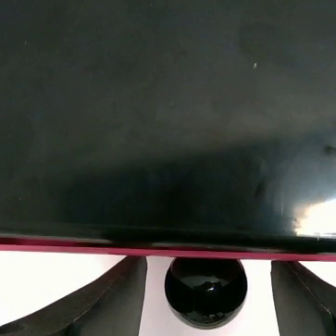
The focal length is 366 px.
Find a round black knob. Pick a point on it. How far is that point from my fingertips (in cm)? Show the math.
Where the fingertips would meet: pixel (208, 260), depth ~ 14.9 cm
Round black knob: pixel (205, 290), depth ~ 13.1 cm
Ahead = object depth - fingertip depth = 13.1 - 14.9 = -1.8 cm
Right of the fingertips ~ 0.0 cm
Down from the fingertips ~ 0.8 cm
Straight-line distance = sqrt(ahead**2 + right**2 + down**2) = sqrt((-1.8)**2 + 0.0**2 + 0.8**2) = 2.0 cm
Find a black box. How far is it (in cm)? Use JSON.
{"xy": [208, 101], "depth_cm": 10.4}
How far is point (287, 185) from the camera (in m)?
0.103
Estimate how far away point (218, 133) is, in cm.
10.4
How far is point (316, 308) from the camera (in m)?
0.089
